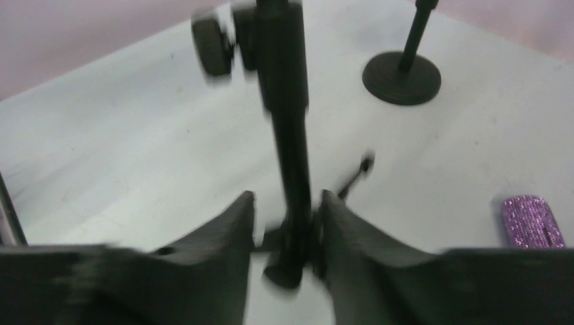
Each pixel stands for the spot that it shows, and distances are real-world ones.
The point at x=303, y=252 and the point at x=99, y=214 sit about 28.0 cm from each other.
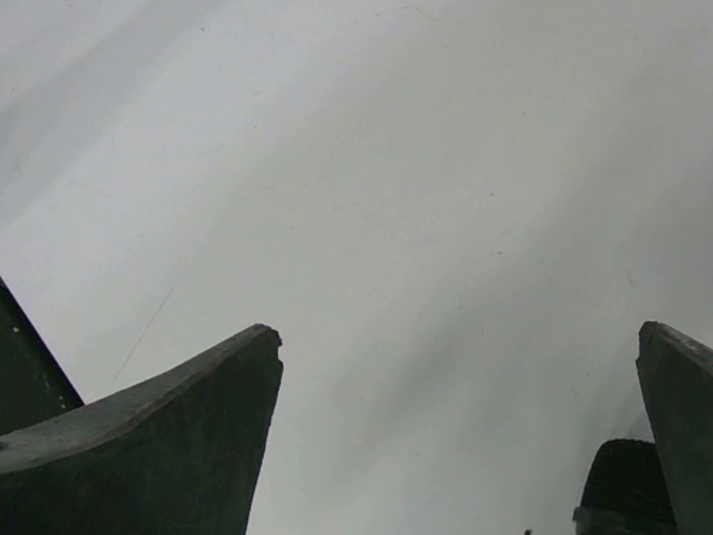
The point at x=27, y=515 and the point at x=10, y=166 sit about 45.2 cm from each other.
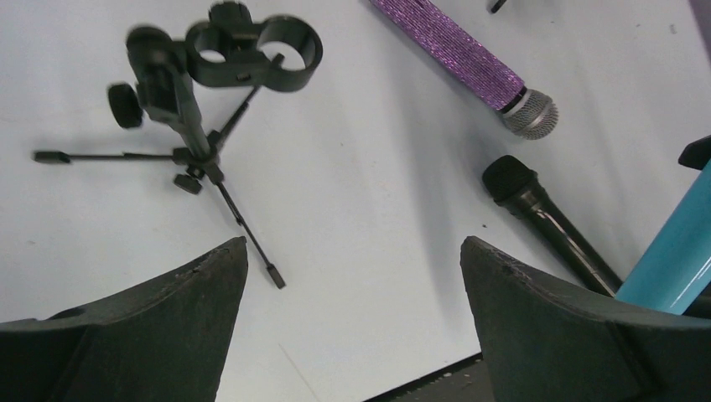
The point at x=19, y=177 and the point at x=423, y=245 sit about 34.4 cm from each other.
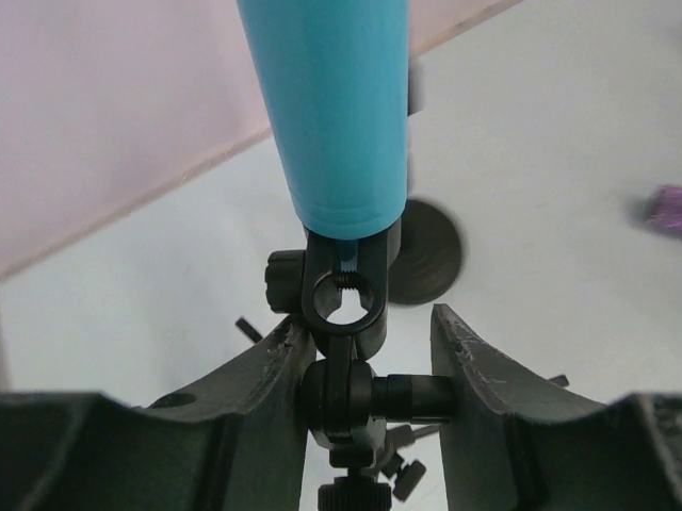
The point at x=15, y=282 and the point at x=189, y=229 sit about 19.5 cm from each other.
